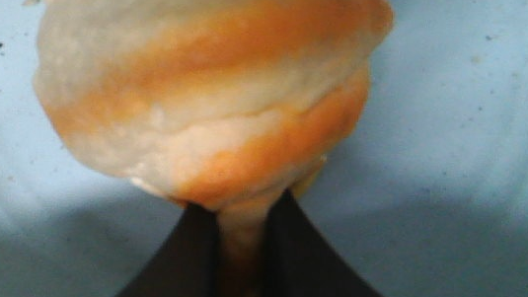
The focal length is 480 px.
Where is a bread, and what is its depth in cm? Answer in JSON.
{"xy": [206, 50], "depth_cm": 8.8}
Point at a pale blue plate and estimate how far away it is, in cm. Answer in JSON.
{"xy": [458, 10], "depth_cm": 14.5}
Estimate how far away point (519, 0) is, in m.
0.14
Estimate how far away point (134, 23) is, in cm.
9.3
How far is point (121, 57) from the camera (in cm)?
9.2
